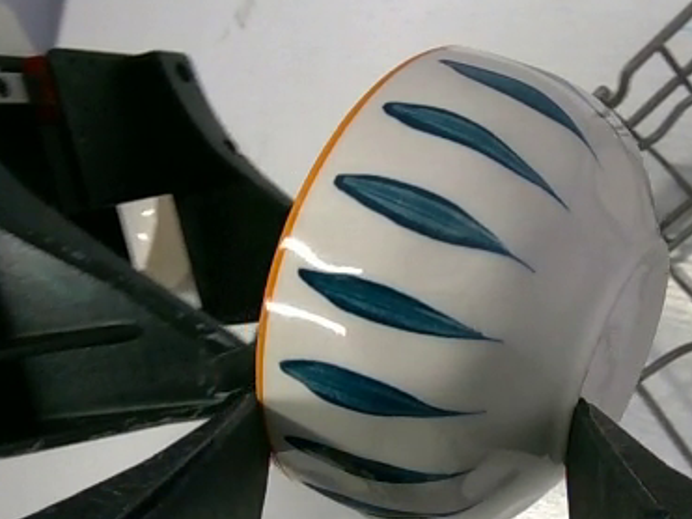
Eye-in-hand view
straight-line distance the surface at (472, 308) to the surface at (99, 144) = 17.1 cm
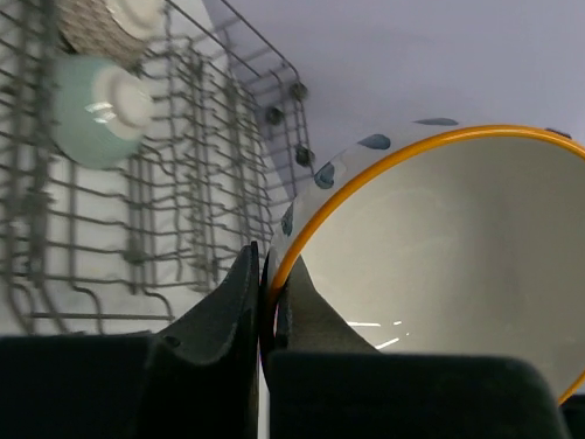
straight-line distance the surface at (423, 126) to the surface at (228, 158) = 57.5 cm
